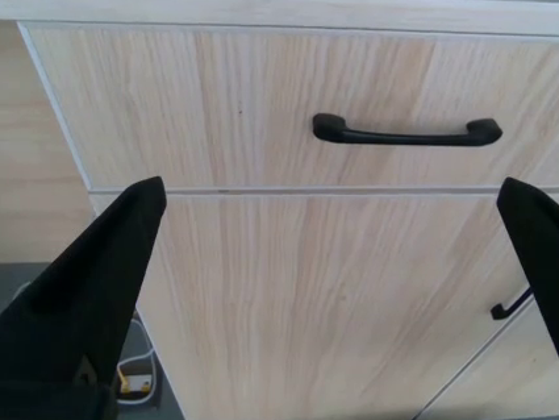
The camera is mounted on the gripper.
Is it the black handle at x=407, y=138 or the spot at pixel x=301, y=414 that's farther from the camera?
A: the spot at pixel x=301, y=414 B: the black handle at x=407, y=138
A
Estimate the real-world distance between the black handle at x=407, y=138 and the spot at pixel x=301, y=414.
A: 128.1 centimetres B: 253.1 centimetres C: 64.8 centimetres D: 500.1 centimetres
C
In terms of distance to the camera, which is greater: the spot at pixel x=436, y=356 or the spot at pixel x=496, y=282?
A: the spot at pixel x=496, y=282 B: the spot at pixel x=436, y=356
B
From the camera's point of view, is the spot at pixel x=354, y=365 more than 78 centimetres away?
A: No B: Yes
A
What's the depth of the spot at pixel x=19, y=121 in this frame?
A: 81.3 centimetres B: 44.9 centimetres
A
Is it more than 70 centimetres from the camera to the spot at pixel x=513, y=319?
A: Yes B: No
B
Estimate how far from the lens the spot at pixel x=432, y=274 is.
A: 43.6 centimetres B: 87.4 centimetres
A
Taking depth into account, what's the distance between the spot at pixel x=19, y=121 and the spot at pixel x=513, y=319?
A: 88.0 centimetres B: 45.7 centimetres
A
